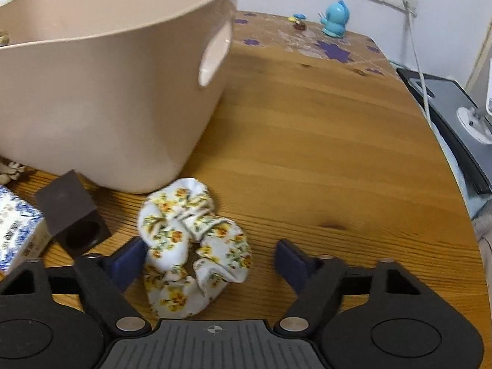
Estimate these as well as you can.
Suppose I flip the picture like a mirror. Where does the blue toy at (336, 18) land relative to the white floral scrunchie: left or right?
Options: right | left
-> left
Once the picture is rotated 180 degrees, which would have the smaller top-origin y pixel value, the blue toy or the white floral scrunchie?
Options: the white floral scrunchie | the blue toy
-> the white floral scrunchie
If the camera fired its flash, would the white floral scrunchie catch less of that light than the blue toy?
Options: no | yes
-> no
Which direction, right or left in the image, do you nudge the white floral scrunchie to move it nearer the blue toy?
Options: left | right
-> right
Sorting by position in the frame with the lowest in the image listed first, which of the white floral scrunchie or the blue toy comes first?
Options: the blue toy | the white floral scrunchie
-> the white floral scrunchie
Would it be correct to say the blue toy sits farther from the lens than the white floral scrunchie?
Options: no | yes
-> yes
